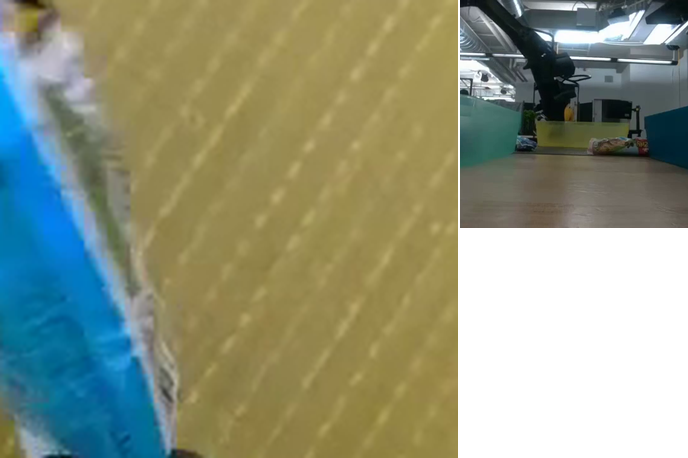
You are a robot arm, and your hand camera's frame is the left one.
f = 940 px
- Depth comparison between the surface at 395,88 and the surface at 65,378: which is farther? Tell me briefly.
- The surface at 395,88 is more distant.
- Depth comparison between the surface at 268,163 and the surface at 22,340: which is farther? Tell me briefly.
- The surface at 268,163 is more distant.
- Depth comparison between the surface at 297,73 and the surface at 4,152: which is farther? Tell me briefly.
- The surface at 297,73 is more distant.
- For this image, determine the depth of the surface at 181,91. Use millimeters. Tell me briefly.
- About 161mm.
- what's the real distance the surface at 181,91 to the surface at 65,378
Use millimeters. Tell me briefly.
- Close to 86mm.
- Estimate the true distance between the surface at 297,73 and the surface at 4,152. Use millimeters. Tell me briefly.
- I'd say 95mm.
